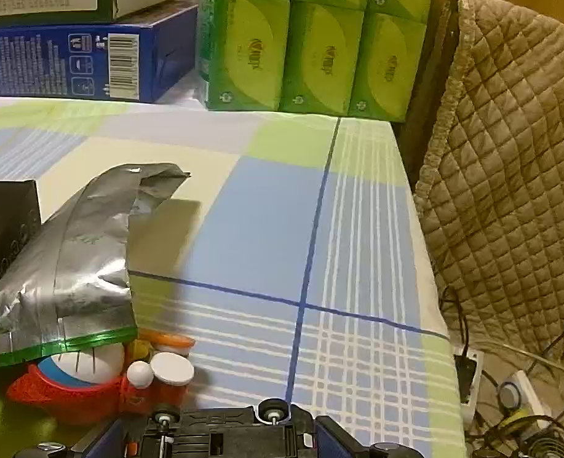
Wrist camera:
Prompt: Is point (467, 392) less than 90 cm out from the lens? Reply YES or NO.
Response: YES.

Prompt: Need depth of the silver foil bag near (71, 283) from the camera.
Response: 16.3 cm.

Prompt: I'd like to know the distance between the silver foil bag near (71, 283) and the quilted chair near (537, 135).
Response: 61.4 cm.

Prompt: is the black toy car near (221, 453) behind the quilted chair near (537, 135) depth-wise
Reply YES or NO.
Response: NO.

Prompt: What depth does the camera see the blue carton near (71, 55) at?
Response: 45.0 cm.

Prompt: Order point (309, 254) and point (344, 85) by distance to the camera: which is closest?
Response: Point (309, 254).

